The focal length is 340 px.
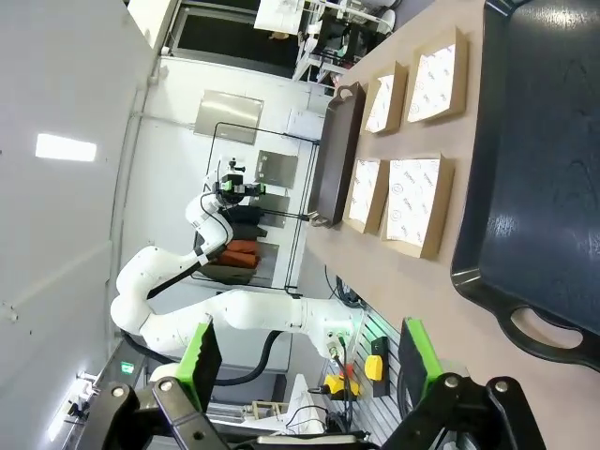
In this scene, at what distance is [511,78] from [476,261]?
0.731ft

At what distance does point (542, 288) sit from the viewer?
257mm

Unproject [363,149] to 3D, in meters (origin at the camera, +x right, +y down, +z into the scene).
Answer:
(0.146, -0.196, 0.775)

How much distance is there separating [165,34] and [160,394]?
5.18 metres

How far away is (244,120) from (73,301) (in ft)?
10.05

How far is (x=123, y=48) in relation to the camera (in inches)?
115.27

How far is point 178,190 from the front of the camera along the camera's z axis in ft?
13.89

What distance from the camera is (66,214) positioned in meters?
2.61

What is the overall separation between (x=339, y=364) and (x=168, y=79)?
14.784 feet

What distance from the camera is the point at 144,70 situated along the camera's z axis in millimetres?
3736

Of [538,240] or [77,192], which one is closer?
[538,240]

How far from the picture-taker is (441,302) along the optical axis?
0.42 meters

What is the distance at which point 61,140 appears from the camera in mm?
2277

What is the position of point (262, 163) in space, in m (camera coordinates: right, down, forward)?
(-0.514, -0.913, 4.389)

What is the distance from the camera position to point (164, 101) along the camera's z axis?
4140 mm

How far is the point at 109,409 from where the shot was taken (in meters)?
0.08

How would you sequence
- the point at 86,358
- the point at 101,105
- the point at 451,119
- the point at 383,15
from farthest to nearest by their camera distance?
the point at 86,358 → the point at 101,105 → the point at 383,15 → the point at 451,119

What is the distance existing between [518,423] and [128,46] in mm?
4142

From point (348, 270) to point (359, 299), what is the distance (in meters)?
0.24

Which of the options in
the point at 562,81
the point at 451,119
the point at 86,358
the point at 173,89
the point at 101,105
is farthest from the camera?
the point at 173,89

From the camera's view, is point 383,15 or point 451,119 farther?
point 383,15

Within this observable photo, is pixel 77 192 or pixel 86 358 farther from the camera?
pixel 86 358

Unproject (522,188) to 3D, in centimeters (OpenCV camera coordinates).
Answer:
(23.0, -4.6, 29.8)
